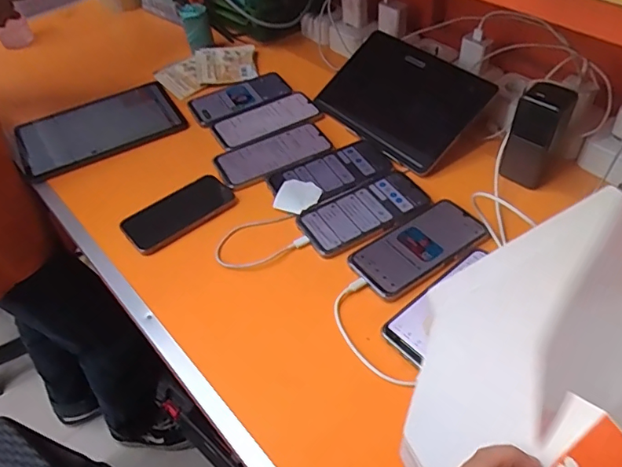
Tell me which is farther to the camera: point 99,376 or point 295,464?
point 99,376

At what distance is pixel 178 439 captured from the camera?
4.247 ft

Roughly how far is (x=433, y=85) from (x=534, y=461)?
57.2cm

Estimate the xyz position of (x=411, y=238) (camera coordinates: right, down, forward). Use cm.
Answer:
(12.4, 0.6, 61.3)

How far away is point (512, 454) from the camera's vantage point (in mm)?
274

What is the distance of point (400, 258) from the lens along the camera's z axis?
1.937ft

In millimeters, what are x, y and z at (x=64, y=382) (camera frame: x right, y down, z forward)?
(-582, 351, 1174)

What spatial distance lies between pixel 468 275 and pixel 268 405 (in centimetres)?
47.0

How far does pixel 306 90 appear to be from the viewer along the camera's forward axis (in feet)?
2.740

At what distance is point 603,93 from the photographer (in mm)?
640

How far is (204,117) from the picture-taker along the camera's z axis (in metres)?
0.798

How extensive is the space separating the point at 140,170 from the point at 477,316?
0.555 m

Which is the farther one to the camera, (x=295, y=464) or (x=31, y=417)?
(x=31, y=417)

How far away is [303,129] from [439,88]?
0.687ft

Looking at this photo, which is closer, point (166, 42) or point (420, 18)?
point (420, 18)

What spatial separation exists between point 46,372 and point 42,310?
11.21 inches

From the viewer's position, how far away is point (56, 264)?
849 mm

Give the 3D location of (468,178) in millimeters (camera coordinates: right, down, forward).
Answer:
(218, -77, 690)

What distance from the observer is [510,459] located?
271mm

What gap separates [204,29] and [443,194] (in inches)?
21.70

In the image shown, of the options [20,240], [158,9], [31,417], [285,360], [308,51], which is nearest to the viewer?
[285,360]

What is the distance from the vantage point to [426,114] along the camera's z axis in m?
0.719

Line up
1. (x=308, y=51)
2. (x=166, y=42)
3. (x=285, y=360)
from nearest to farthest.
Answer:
1. (x=285, y=360)
2. (x=308, y=51)
3. (x=166, y=42)
